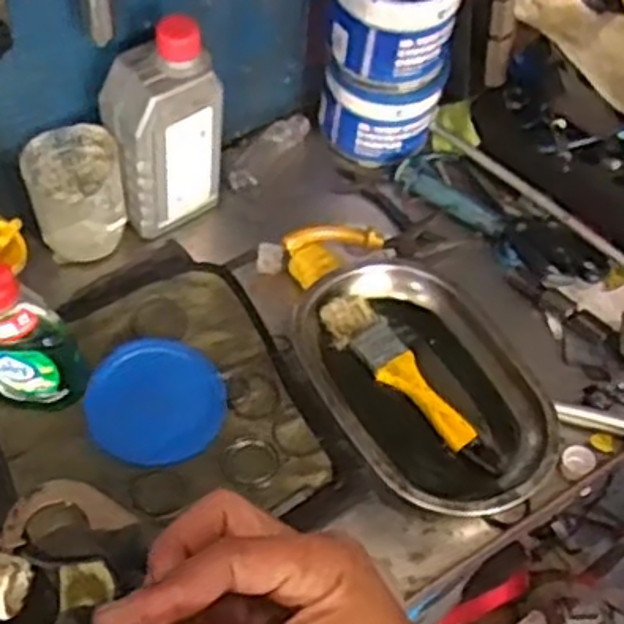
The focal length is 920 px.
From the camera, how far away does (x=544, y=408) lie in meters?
0.68

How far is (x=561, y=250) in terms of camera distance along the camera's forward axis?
76.3 centimetres

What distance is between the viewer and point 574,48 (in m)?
0.81

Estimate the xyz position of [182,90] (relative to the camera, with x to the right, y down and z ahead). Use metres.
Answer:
(-0.093, -0.157, 0.666)

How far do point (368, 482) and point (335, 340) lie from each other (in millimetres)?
115

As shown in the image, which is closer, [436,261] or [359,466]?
[359,466]

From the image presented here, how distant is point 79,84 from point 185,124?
82 millimetres

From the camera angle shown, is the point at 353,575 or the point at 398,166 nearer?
the point at 353,575

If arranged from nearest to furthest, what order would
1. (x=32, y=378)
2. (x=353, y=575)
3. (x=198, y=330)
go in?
(x=353, y=575), (x=32, y=378), (x=198, y=330)

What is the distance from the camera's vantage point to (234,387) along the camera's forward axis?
69.6 centimetres

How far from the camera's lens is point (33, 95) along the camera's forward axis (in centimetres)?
68.0

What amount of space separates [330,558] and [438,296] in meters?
0.41

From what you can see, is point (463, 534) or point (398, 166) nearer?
point (463, 534)

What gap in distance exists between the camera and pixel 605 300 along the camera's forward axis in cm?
78.0

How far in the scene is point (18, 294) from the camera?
0.58m

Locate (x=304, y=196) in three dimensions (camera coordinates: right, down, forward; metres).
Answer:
(-0.007, -0.102, 0.827)

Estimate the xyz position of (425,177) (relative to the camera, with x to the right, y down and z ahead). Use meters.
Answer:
(0.099, -0.117, 0.821)

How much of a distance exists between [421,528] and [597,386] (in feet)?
0.59

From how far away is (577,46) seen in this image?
809 millimetres

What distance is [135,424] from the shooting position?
0.67 m

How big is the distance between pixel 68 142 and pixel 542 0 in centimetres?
43.5

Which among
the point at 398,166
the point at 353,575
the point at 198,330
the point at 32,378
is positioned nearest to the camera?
the point at 353,575

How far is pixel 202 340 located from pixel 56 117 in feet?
0.66
